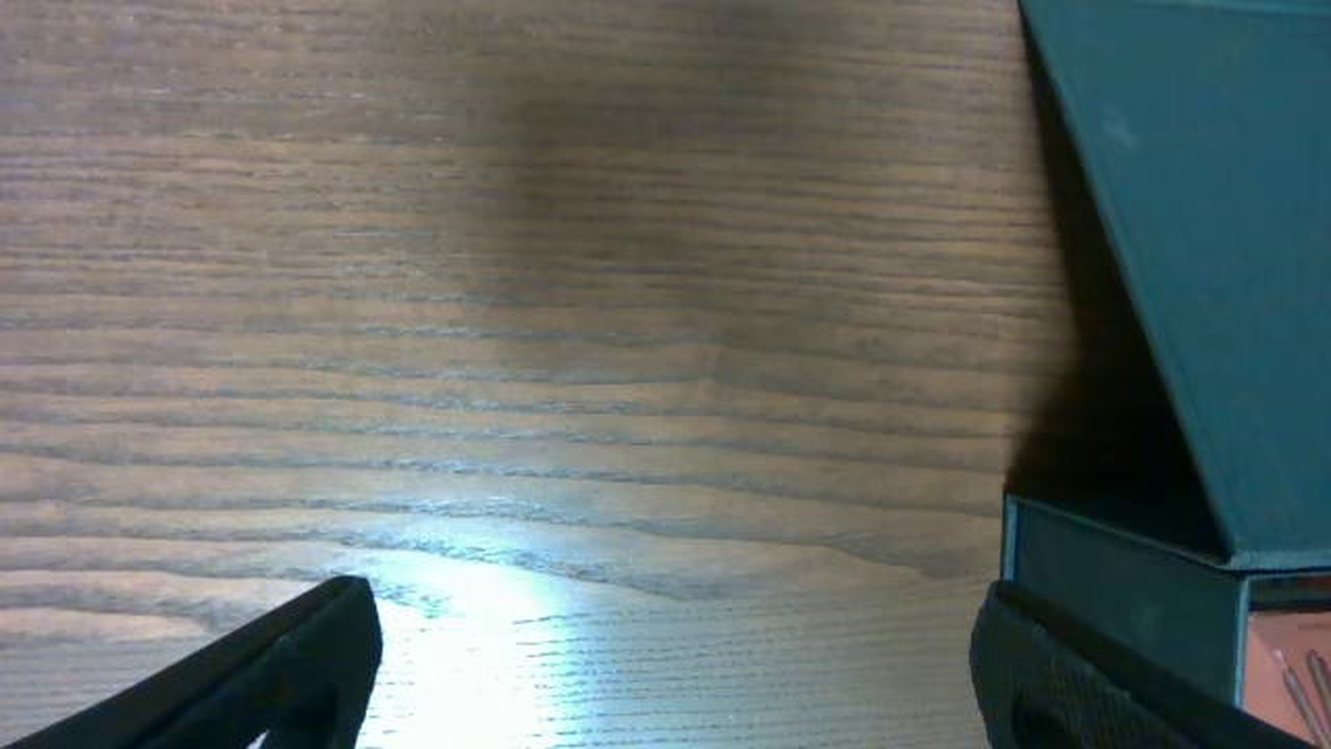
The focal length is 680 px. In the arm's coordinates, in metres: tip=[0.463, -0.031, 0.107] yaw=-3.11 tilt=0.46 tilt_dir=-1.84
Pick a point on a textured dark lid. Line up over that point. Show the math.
Textured dark lid: pixel (1190, 80)
Spot straight below the gripper: (612, 478)
Error right in the image ≈ 0.179 m
Error up in the image ≈ 0.125 m
Image right, in the arm's axes = (cos(yaw), sin(yaw)) = (cos(-3.11), sin(-3.11)) = (-1.000, -0.032)
Image up, in the arm's axes = (-sin(yaw), cos(yaw)) = (0.032, -1.000)
Move = error right * image right + error up * image up = 0.179 * (-1.000, -0.032) + 0.125 * (0.032, -1.000) = (-0.175, -0.131) m
Goal = tip + move = (0.463, -0.031) + (-0.175, -0.131) = (0.288, -0.162) m
Length of the move = sqrt((-0.175)^2 + (-0.131)^2) = 0.219 m
Lined up before moving (within 0.02 m)? 0.219 >= 0.02, so no
